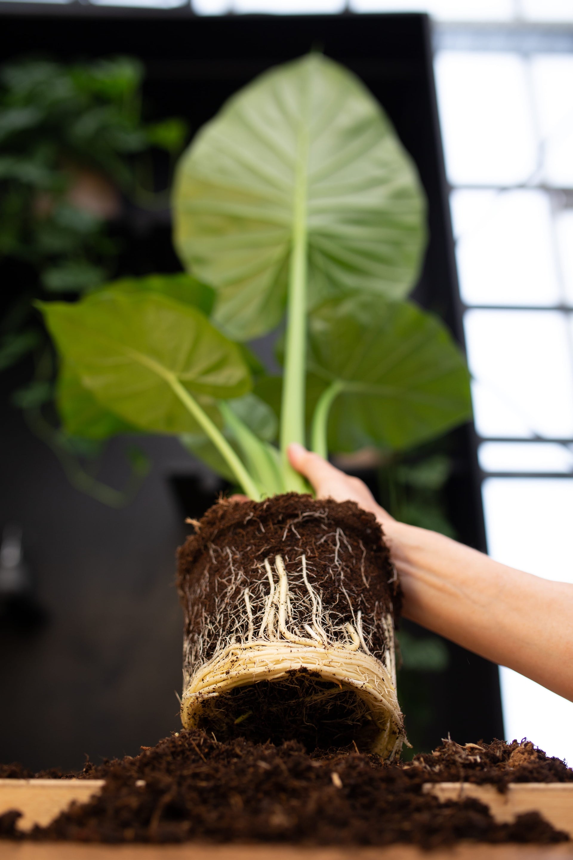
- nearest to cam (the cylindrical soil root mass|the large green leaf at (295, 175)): the cylindrical soil root mass
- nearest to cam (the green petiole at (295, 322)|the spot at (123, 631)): the green petiole at (295, 322)
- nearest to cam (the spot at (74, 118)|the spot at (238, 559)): the spot at (238, 559)
